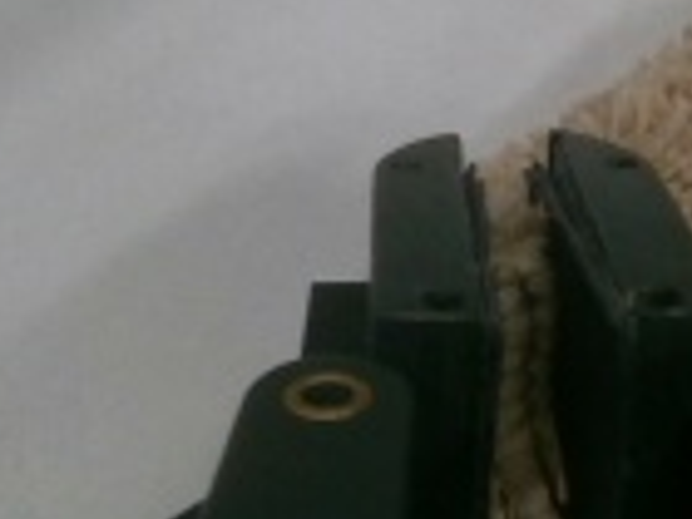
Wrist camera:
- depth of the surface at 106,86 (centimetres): 11.9
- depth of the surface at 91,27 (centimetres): 12.2
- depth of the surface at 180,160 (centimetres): 11.7
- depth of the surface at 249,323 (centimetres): 11.2
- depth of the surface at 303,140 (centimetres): 12.0
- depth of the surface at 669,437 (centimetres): 7.3
